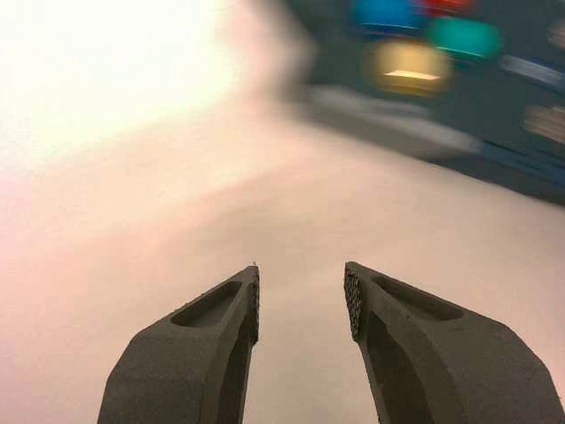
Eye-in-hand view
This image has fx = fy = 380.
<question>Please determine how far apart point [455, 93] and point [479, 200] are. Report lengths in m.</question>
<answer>It's about 0.133 metres.</answer>
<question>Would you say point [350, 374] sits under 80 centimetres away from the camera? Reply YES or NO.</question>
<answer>YES</answer>
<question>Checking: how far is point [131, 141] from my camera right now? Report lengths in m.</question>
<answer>Depth: 0.306 metres.</answer>
